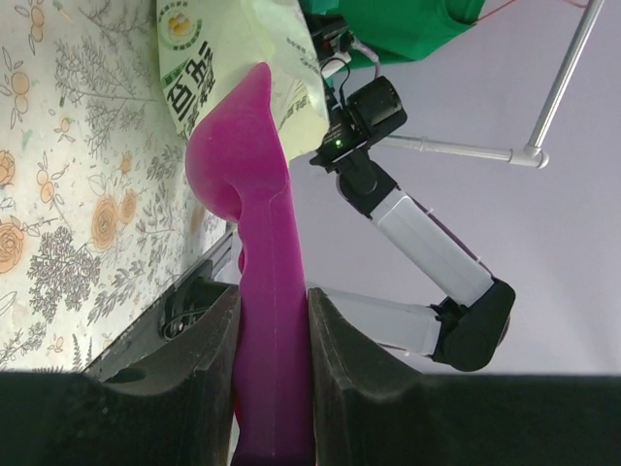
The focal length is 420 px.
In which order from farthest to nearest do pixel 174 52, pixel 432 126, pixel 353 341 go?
1. pixel 432 126
2. pixel 174 52
3. pixel 353 341

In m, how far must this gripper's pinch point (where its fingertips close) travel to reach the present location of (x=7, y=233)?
0.15

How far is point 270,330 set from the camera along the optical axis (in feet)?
0.39

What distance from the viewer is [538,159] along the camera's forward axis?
0.75 metres

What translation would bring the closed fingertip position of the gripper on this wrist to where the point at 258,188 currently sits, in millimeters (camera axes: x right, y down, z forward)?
(-7, -37, 11)

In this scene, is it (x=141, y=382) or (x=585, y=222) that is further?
(x=585, y=222)

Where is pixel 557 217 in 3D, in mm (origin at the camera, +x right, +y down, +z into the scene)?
(487, -29, 857)

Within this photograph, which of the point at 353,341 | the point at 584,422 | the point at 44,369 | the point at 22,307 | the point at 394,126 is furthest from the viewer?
the point at 394,126

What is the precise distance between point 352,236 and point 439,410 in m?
0.85

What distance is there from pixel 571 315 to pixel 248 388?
0.98 m

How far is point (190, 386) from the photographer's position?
59mm

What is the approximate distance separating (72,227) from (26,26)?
0.388ft

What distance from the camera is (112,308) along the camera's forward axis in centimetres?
33.4

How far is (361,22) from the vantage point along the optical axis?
74.7cm

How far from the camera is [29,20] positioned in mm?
196

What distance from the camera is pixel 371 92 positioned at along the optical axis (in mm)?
521

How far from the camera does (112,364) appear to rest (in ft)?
1.14

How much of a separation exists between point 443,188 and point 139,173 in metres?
0.65

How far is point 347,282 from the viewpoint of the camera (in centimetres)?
90.9

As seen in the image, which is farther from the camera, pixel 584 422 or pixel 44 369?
pixel 44 369

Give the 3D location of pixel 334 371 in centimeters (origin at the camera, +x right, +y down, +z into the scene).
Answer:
(0.4, 2.4, 7.4)

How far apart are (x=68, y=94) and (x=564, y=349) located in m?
1.02

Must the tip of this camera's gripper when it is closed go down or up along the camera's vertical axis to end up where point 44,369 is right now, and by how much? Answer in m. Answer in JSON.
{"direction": "down", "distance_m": 0.065}

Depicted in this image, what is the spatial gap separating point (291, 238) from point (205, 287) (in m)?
0.45

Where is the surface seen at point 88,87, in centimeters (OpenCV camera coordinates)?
(-14.2, -9.3, 25.7)

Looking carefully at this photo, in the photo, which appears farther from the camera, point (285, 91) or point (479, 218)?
point (479, 218)

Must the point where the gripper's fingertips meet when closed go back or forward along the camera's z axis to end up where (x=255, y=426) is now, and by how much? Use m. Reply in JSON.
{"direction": "back", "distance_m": 0.048}
